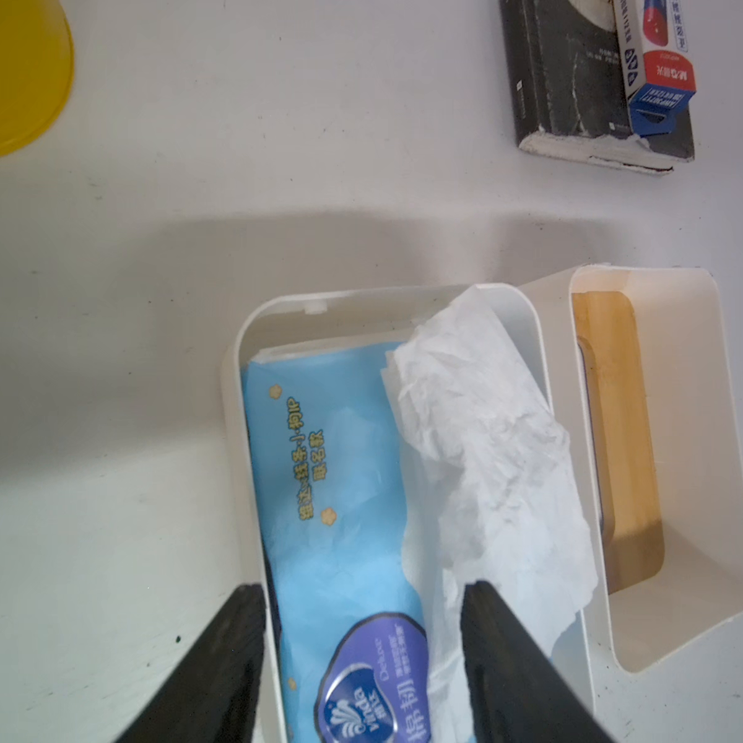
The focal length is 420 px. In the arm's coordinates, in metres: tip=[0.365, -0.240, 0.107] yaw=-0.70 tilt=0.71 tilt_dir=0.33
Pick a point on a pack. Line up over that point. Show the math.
Pack: at (332, 482)
Spot straight below the gripper: (320, 557)
Error right in the picture ~ 0.003 m
Error up in the picture ~ 0.021 m
Picture right, in the arm's axes = (cos(yaw), sin(yaw)) = (cos(-0.70), sin(-0.70)) = (0.765, -0.644)
Picture up, in the arm's axes = (-sin(yaw), cos(yaw)) = (0.644, 0.765)
Move = error right * picture right + error up * picture up = 0.003 * (0.765, -0.644) + 0.021 * (0.644, 0.765) = (0.016, 0.014) m
Goal = tip + move = (0.365, -0.240) + (0.016, 0.014) = (0.381, -0.226) m
Distance to move = sqrt(0.016**2 + 0.014**2) = 0.021 m
Lined up to begin with (within 0.02 m)? 0.021 >= 0.02, so no
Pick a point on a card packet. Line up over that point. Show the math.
Card packet: at (658, 64)
Spot straight below the gripper: (320, 557)
Error right in the picture ~ 0.226 m
Error up in the picture ~ 0.250 m
Picture right, in the arm's axes = (cos(yaw), sin(yaw)) = (cos(-0.70), sin(-0.70)) = (0.765, -0.644)
Picture up, in the arm's axes = (-sin(yaw), cos(yaw)) = (0.644, 0.765)
Move = error right * picture right + error up * picture up = 0.226 * (0.765, -0.644) + 0.250 * (0.644, 0.765) = (0.334, 0.046) m
Goal = tip + move = (0.365, -0.240) + (0.334, 0.046) = (0.699, -0.194) m
Distance to move = sqrt(0.334**2 + 0.046**2) = 0.337 m
Lined up to begin with (within 0.02 m)? 0.337 >= 0.02, so no
